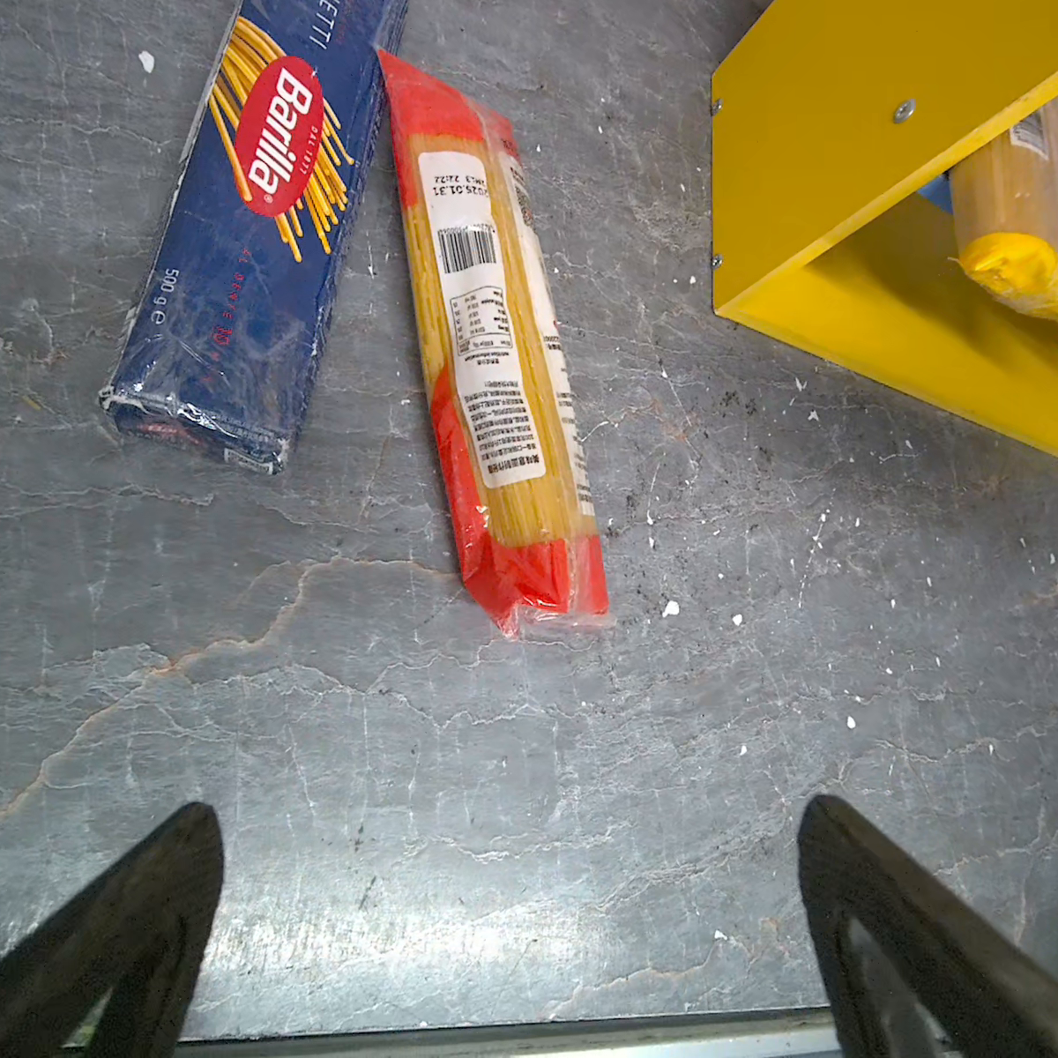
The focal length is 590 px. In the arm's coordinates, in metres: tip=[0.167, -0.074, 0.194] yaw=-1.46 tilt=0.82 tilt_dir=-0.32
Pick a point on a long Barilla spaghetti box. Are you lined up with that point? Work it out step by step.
Long Barilla spaghetti box: at (211, 383)
Spot straight below the gripper: (330, 733)
Error right in the picture ≈ -0.061 m
Error up in the picture ≈ 0.128 m
Picture right, in the arm's axes = (cos(yaw), sin(yaw)) = (cos(-1.46), sin(-1.46)) = (0.111, -0.994)
Picture up, in the arm's axes = (-sin(yaw), cos(yaw)) = (0.994, 0.111)
Move = error right × picture right + error up × picture up = -0.061 × (0.111, -0.994) + 0.128 × (0.994, 0.111) = (0.120, 0.075) m
New position = tip + move = (0.167, -0.074) + (0.120, 0.075) = (0.287, 0.001) m
Length of the move = √(0.120² + 0.075²) = 0.142 m
Lined up (within 0.02 m)? 0.142 ≥ 0.02, so no
